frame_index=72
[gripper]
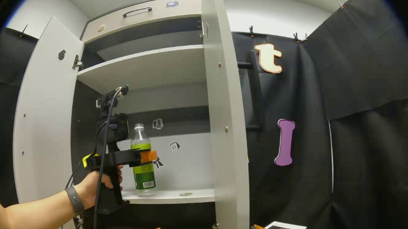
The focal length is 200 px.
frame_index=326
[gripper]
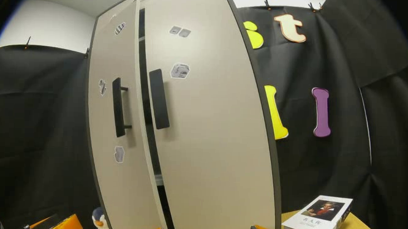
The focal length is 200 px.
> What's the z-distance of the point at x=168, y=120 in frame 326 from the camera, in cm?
~37.0cm
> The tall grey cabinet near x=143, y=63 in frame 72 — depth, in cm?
~56.0cm
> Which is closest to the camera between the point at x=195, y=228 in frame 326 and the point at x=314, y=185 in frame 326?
the point at x=195, y=228 in frame 326
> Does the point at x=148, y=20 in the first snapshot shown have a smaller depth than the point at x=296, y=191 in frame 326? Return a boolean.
true
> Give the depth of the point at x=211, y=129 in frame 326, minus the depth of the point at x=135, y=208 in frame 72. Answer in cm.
-36.9cm
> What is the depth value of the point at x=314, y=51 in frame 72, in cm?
~116.4cm
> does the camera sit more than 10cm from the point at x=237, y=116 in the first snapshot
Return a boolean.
true
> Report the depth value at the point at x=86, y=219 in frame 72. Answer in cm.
~50.1cm
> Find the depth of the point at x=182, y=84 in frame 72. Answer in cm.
~77.1cm
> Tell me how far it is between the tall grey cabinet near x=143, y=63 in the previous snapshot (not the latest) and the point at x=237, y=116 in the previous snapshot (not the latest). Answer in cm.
~46.8cm
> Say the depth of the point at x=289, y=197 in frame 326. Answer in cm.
~80.9cm
